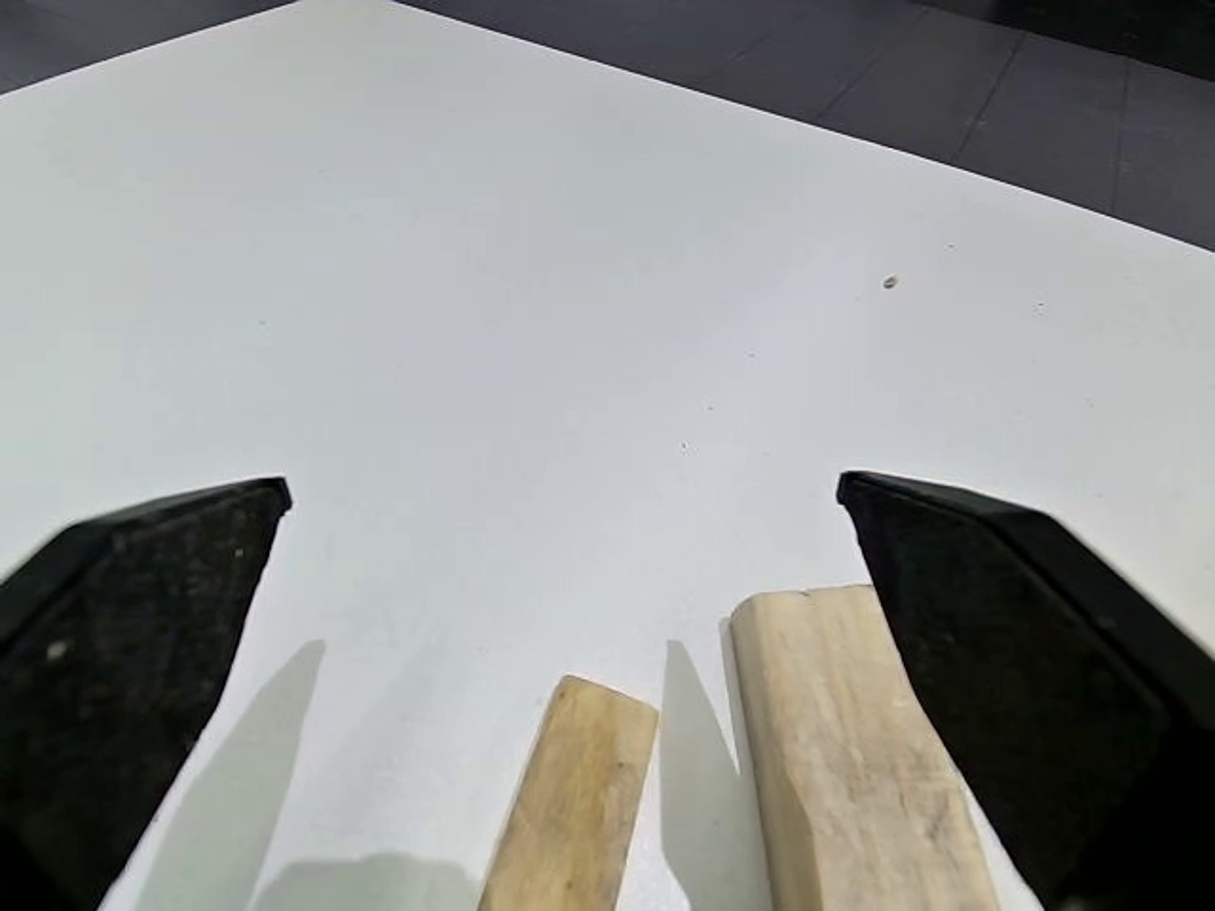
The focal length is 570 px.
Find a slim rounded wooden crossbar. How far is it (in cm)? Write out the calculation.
Position in the image: (570, 798)
Endpoints: (517, 790), (635, 824)
Apparent size = √((635 − 517)² + (824 − 790)²) = 123 px
Actual size ≈ 2.6 cm
Depth = focal length × actual size / apparent size = 570 × 2.6 / 123 = 12.0 cm
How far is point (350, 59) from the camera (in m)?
0.381
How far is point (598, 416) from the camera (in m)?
0.205
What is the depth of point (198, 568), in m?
0.076
